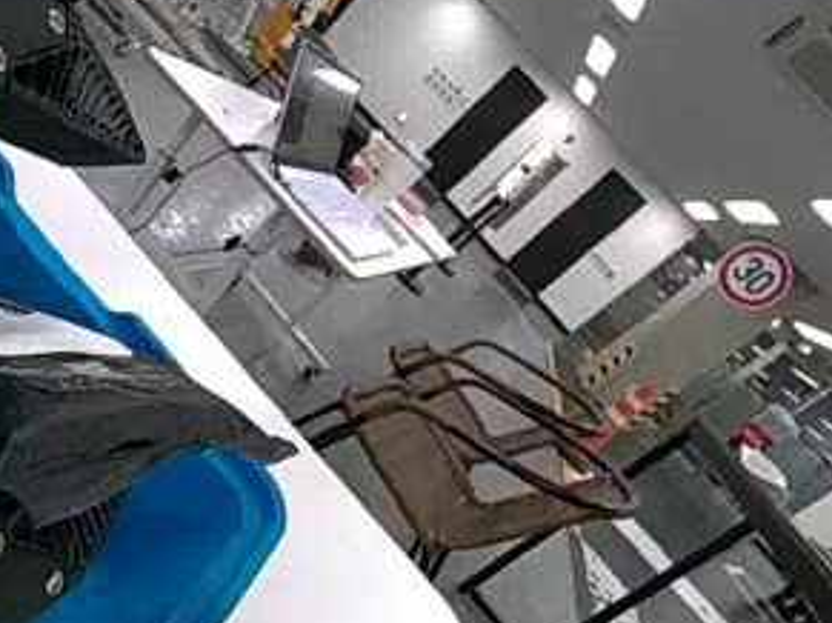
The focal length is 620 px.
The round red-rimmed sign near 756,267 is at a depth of 424.9 cm.
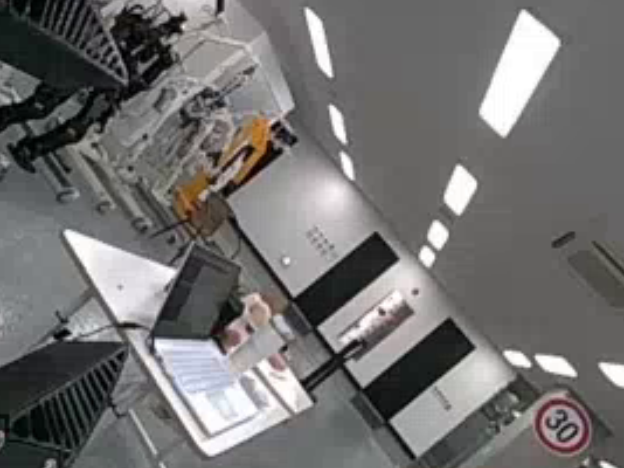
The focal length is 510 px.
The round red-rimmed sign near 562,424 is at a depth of 419.7 cm.
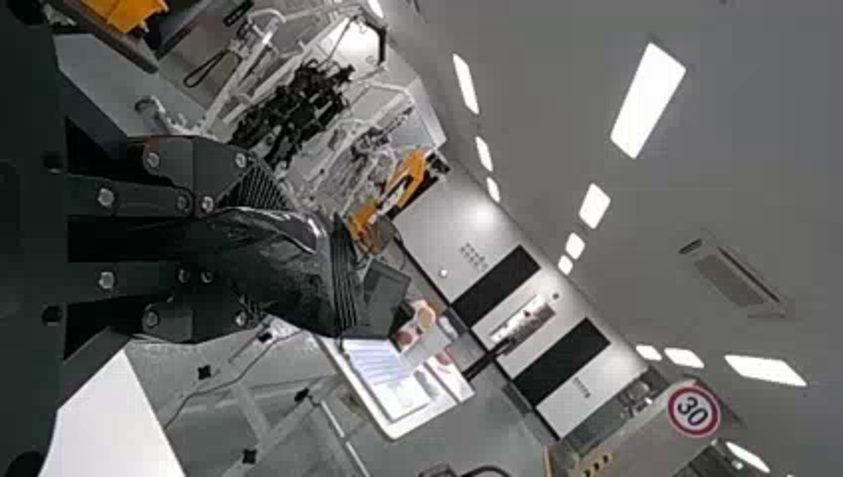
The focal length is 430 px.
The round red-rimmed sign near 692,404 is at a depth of 404.8 cm.
